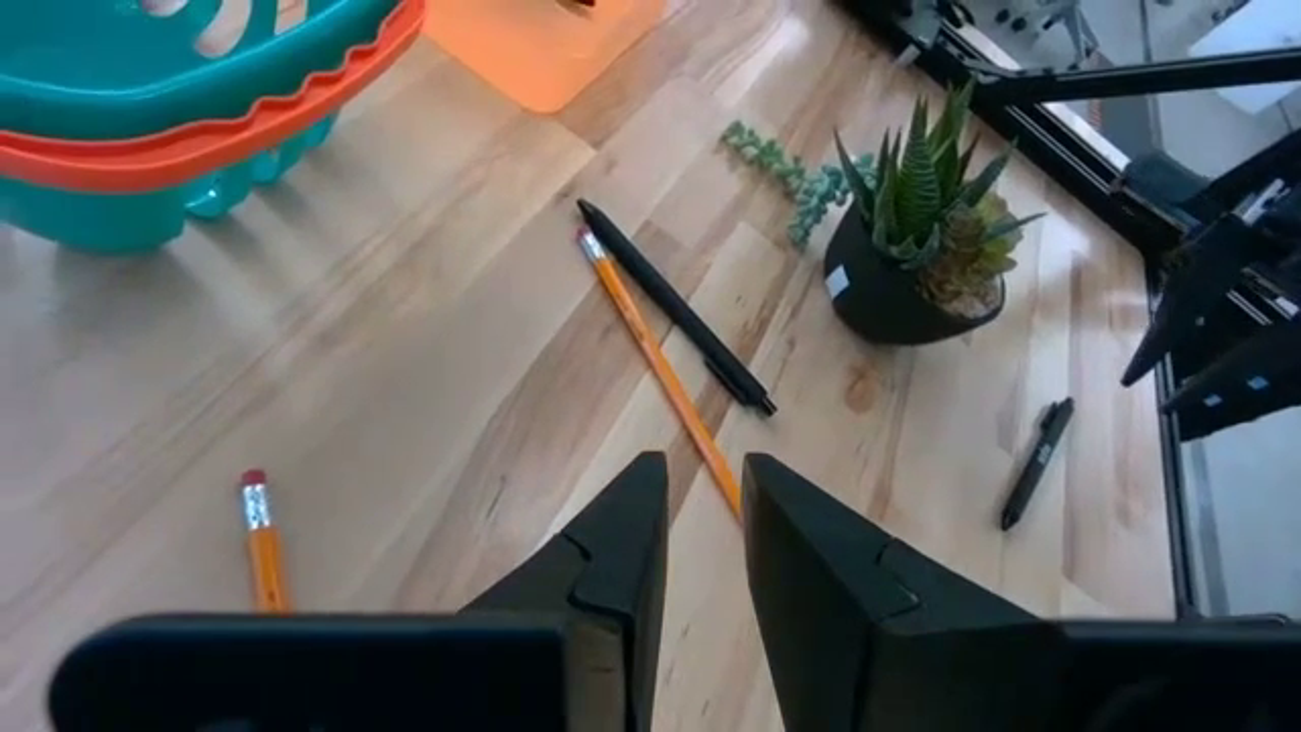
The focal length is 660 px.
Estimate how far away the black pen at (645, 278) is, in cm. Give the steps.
Physical size ≈ 14.8 cm
Endpoints: (577, 203), (768, 414)
Size in the image = √((768 - 577)² + (414 - 203)²) = 285 px
Depth = focal length · physical size / size in the image = 660 · 14.8 / 285 = 34.3 cm
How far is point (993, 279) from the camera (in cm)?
36.4
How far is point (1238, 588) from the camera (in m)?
2.000
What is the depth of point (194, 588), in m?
0.201
